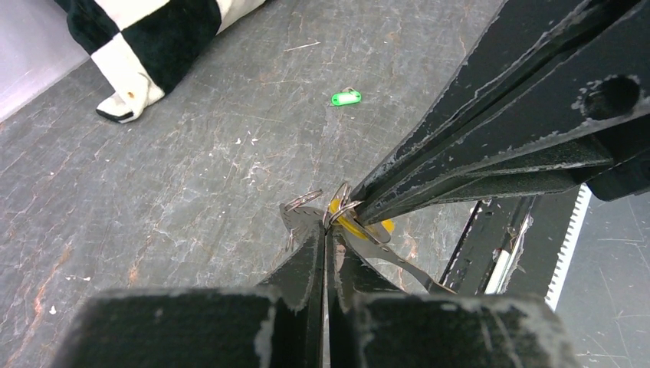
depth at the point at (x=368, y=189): 4 inches
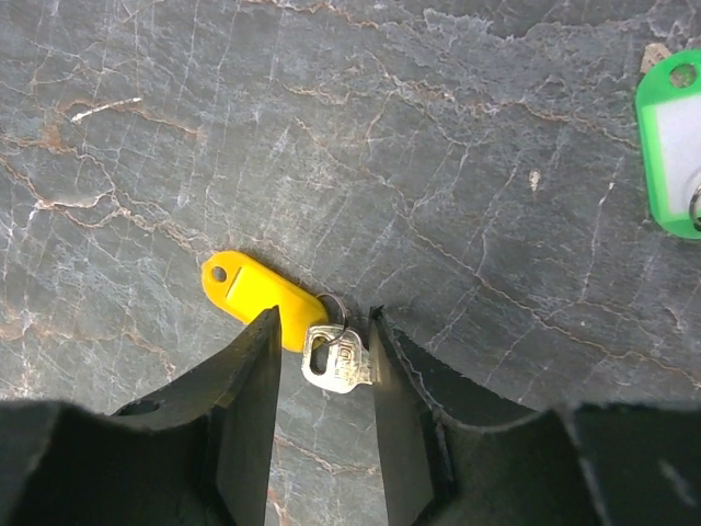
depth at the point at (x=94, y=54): 7 inches
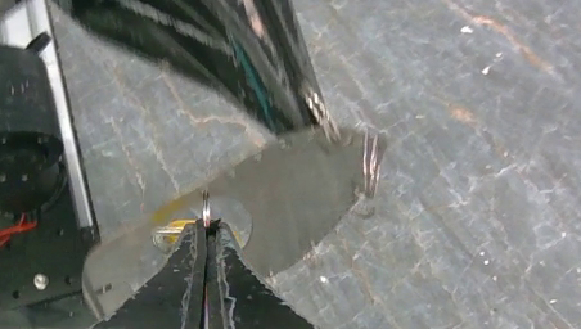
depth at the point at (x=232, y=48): 6 inches
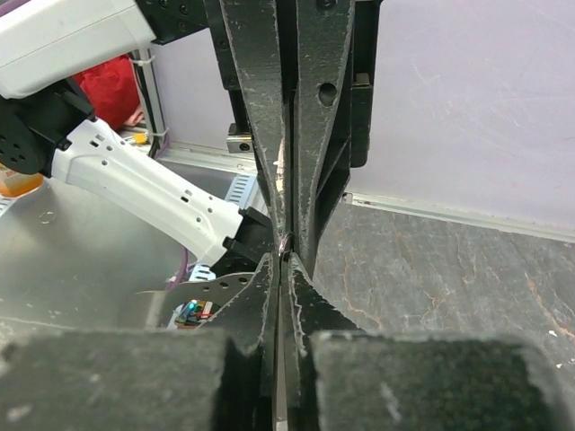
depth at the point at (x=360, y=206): 27 inches
